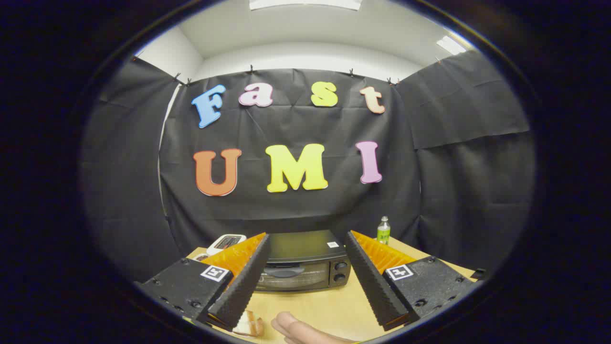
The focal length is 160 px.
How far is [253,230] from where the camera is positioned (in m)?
0.842

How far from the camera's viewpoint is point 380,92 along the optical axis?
3.781 ft

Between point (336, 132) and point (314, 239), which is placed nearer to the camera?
point (314, 239)

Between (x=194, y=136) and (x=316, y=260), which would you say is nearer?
(x=316, y=260)

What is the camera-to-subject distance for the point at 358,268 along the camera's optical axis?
0.098 m

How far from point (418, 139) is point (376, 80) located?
79.2 cm

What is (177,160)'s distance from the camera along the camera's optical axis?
2.603 feet

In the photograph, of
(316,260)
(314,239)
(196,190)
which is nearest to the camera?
(316,260)

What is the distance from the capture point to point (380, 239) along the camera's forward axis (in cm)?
62.1

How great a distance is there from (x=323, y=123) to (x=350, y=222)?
2.606 ft

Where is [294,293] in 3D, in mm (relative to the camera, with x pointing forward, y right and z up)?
(387, -50, -447)

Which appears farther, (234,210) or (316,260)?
(234,210)

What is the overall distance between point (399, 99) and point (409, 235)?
4.667 feet

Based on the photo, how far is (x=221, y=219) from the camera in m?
0.814

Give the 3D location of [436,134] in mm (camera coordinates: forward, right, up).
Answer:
(886, 997, 399)

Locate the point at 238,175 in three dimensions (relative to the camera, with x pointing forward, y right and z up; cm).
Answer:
(88.4, -42.9, 1.8)

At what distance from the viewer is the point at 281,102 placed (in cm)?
100.8

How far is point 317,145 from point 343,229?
65.0 centimetres

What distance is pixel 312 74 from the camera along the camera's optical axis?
1085 mm

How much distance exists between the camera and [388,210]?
1.011 metres

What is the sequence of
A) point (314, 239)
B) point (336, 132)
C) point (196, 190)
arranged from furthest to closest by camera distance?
point (336, 132) → point (196, 190) → point (314, 239)

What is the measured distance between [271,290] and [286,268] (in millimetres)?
164

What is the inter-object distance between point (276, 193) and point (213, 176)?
1.411 feet
